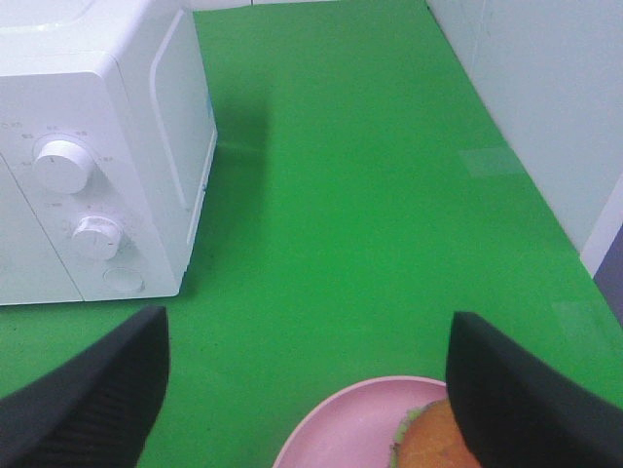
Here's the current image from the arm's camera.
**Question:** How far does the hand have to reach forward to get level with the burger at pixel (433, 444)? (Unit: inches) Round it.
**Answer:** 5 in

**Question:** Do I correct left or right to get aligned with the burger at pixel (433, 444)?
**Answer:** right

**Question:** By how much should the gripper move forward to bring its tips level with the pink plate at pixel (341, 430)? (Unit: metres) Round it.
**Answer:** 0.19 m

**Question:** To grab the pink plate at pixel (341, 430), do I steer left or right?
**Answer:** right

